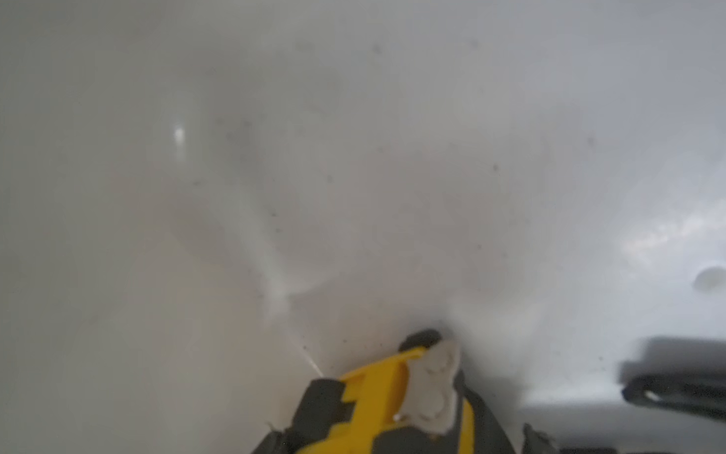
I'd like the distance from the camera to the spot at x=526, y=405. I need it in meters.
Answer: It's roughly 0.083 m from the lens.
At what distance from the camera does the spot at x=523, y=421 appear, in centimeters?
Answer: Around 8.6 cm.
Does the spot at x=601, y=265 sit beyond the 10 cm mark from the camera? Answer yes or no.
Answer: no
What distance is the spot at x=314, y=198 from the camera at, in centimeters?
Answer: Depth: 7.2 cm.
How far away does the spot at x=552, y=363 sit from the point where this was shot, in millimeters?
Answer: Close to 74 mm.
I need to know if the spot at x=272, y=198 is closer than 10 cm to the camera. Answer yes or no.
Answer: yes
